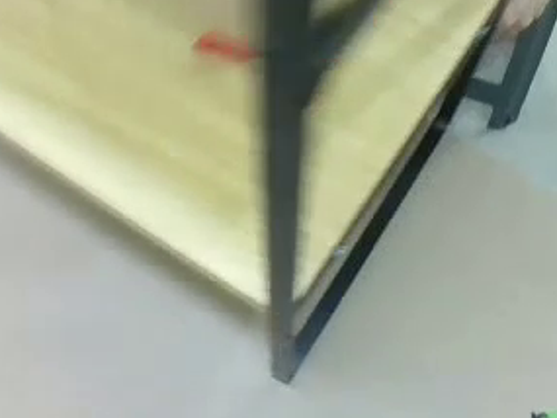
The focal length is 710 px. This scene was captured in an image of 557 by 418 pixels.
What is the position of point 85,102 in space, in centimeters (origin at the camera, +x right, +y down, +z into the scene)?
(-8.2, -4.5, 29.0)

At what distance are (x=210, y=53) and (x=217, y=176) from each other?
5.8 cm

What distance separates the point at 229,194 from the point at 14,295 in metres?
0.221

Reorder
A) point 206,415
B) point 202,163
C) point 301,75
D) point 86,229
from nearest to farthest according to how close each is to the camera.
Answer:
point 301,75, point 202,163, point 206,415, point 86,229

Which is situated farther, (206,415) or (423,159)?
(423,159)

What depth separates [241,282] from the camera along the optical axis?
262 mm

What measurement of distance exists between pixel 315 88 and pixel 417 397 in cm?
33.7

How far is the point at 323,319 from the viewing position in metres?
0.419

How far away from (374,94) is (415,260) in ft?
0.566

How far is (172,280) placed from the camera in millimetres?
431

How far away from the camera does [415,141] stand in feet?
0.964

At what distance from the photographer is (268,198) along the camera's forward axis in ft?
0.477

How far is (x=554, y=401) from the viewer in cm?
40.3

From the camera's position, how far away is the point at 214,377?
0.410 meters

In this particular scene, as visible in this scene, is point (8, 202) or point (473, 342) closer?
point (473, 342)

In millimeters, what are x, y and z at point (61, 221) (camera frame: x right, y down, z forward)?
(-141, 8, 444)

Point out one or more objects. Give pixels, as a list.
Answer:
- corner post (301,141)
- red scrap (223,47)

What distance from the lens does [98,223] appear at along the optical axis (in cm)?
44.3
